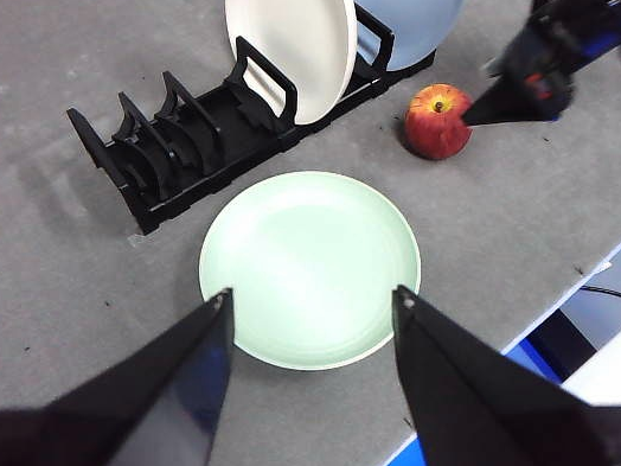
(1) What distance along the pointing axis separates the jaws from the apple?
Solution: 41.5 cm along the approach axis.
(2) What is the depth gap between the gripper fingertips and the green plate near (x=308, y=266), along the approach direction only?
Solution: Around 34.0 cm to go.
(3) Which way, and how far, should the hand shift sideways to be centered on the green plate?
Solution: Something like 0.6 cm to the left.
